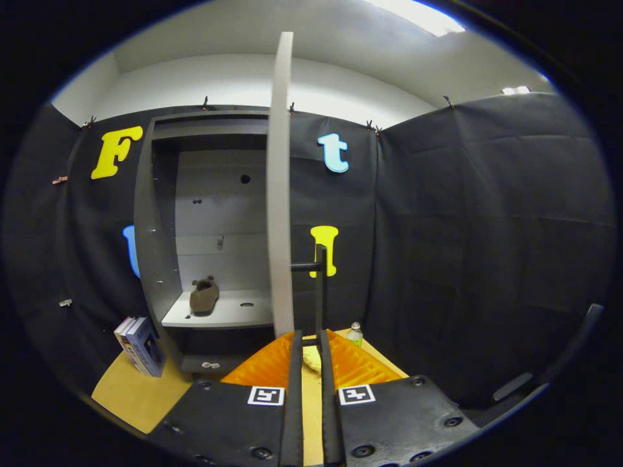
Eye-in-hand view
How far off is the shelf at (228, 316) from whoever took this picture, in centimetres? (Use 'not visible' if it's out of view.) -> The depth is 51.7 centimeters.
